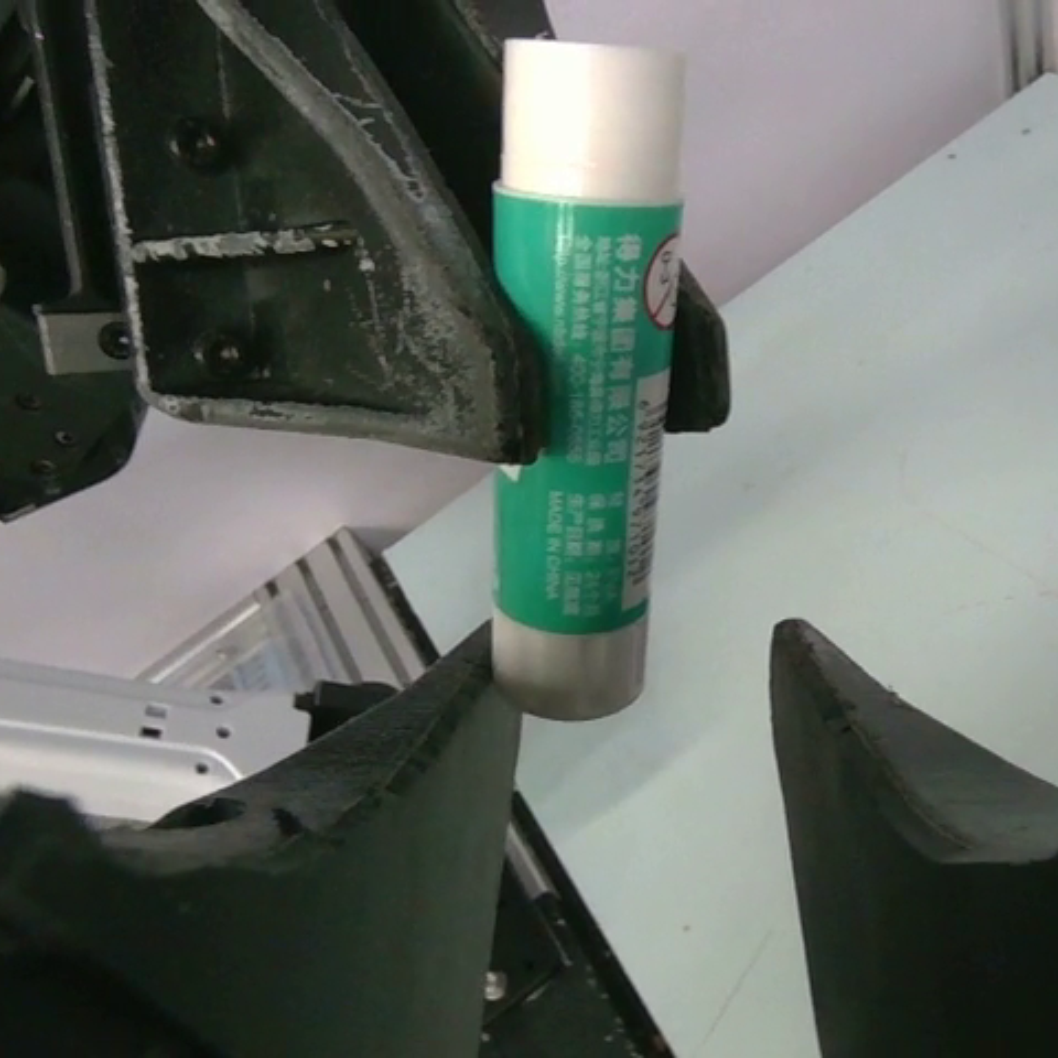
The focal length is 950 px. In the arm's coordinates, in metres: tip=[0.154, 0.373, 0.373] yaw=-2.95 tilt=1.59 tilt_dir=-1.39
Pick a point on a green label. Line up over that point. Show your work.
Green label: pixel (583, 254)
Going straight down, the gripper lands at: (643, 641)
Offset right in the image ≈ 0.022 m (as if seen from straight overhead; perspective puts the point's pixel left of the landing spot)
Offset up in the image ≈ -0.004 m
Image right, in the arm's axes = (cos(yaw), sin(yaw)) = (cos(-2.95), sin(-2.95)) = (-0.982, -0.190)
Image up, in the arm's axes = (-sin(yaw), cos(yaw)) = (0.190, -0.982)
Move = offset right · image right + offset up · image up = 0.022 · (-0.982, -0.190) + (-0.004) · (0.190, -0.982) = (-0.022, 0.000) m
Goal = tip + move = (0.154, 0.373) + (-0.022, 0.000) = (0.132, 0.373) m
Length of the move = √((-0.022)² + 0.000²) = 0.022 m
Lined up before moving (within 0.02 m)? 0.022 ≥ 0.02, so no
